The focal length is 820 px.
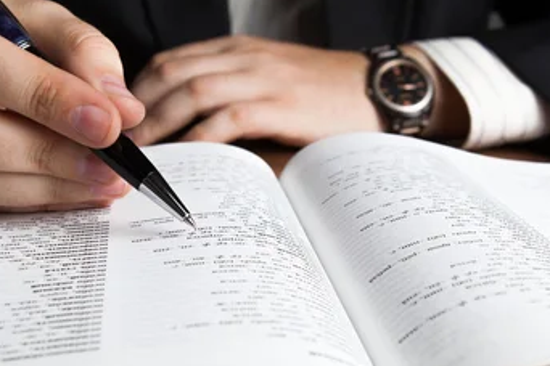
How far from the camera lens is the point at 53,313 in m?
0.37

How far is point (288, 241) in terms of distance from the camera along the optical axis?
18.2 inches

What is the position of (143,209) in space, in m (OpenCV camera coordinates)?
(-0.08, 0.02, 0.51)

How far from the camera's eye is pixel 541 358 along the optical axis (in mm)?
328

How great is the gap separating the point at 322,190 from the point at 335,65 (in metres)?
0.29

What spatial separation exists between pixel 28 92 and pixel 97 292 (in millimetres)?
134

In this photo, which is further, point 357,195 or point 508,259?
point 357,195

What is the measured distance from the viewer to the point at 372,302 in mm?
419

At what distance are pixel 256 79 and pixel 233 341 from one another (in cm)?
46

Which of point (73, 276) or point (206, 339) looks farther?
point (73, 276)

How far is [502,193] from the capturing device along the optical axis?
576 mm

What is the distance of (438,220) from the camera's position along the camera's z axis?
1.56 ft

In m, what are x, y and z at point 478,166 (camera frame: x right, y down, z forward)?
(0.15, -0.01, 0.64)

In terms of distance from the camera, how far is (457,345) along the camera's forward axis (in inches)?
13.8

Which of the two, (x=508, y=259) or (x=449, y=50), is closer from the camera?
(x=508, y=259)

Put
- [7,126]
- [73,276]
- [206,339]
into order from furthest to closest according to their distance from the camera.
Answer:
1. [7,126]
2. [73,276]
3. [206,339]

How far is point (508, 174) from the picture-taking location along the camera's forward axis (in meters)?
0.63

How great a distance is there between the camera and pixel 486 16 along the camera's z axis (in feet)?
3.80

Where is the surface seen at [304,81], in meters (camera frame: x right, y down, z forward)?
(0.03, -0.10, 0.79)

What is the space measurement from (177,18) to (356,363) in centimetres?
72

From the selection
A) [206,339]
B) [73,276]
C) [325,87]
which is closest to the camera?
[206,339]

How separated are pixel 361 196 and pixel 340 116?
0.26 meters

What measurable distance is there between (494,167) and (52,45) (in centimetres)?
34
